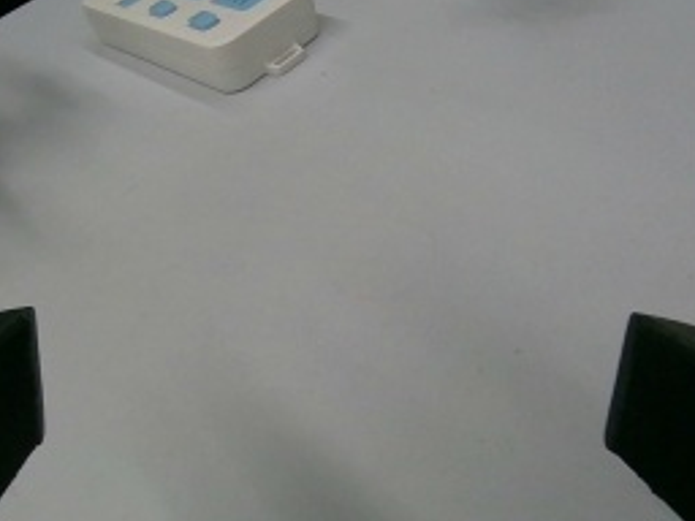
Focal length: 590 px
Q: How much distance separates the camera from the surface at [506, 128]? Roughly is fine.
A: around 244 mm
Q: Taking the surface at [430, 378] as the closer one, how much farther is the surface at [221, 120]? Roughly is fine.
A: around 117 mm
Q: how far away is the strip near [204, 20] from the camera in this shot
Roughly is fine.
A: around 306 mm
Q: Which is closer to where the photo was taken from, the surface at [517, 435] or the surface at [490, 194]?
A: the surface at [517, 435]
